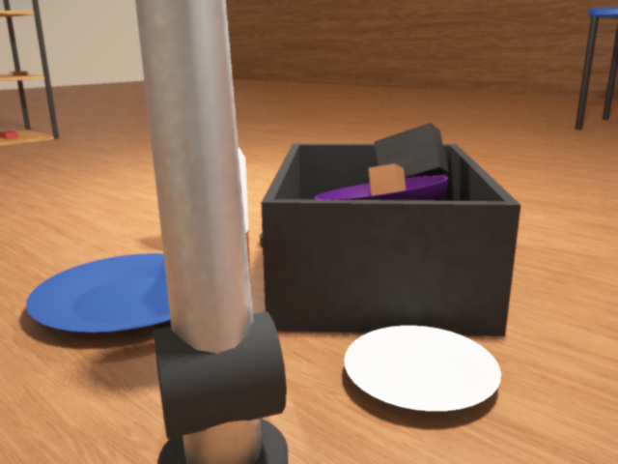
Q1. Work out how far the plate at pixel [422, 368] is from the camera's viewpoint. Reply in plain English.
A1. I'd say 24.3 in.

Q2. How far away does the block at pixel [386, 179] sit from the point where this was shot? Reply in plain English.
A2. I'd say 33.4 in.

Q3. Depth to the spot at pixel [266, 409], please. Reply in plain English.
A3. It's 16.1 in away.

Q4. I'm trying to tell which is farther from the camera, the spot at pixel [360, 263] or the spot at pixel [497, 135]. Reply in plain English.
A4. I think the spot at pixel [497, 135].

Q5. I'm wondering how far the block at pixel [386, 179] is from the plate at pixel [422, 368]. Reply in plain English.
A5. 12.9 in

